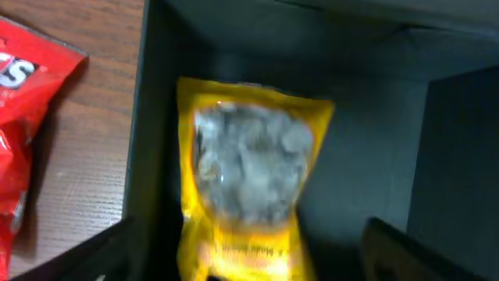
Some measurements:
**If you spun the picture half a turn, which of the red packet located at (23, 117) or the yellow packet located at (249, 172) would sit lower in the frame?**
the red packet

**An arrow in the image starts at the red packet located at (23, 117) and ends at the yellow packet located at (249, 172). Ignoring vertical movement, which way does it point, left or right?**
right

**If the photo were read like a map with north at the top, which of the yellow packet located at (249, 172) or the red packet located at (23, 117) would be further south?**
the yellow packet

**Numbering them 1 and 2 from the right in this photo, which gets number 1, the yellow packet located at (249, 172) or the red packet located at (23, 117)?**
the yellow packet

